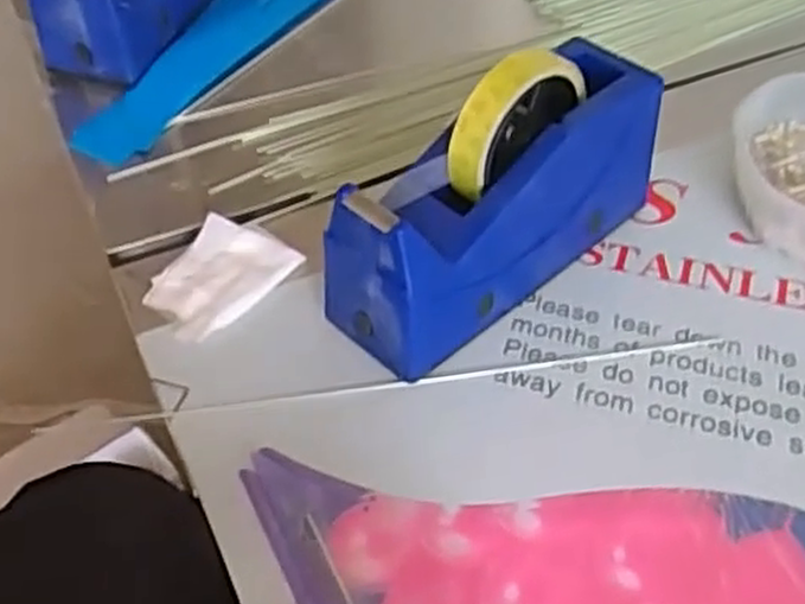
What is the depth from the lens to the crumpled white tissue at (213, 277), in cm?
53.6
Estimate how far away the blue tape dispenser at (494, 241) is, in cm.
50.3
